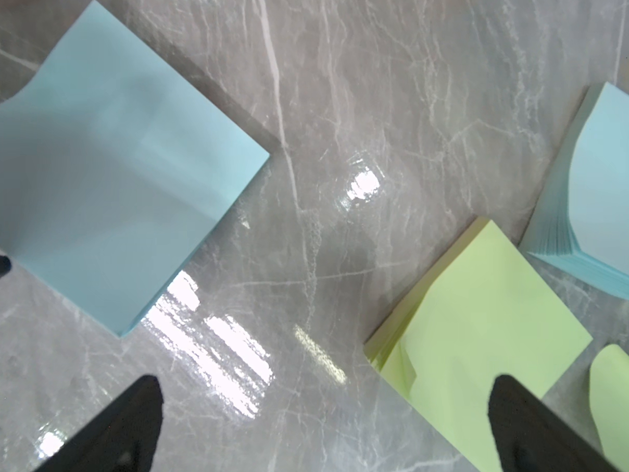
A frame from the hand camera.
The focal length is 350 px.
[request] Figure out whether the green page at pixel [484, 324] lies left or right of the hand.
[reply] Right
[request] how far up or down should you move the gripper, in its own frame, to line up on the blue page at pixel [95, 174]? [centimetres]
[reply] Up: 4.0 cm
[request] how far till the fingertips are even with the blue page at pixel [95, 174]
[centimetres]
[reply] 4.7 cm
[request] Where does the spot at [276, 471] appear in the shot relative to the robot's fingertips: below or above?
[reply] Below
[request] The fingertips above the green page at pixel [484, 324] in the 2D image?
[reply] No
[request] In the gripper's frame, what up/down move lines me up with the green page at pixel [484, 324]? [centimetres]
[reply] Down: 2.7 cm
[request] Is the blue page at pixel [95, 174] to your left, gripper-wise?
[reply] Yes
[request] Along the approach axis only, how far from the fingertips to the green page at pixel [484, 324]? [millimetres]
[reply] 50 mm
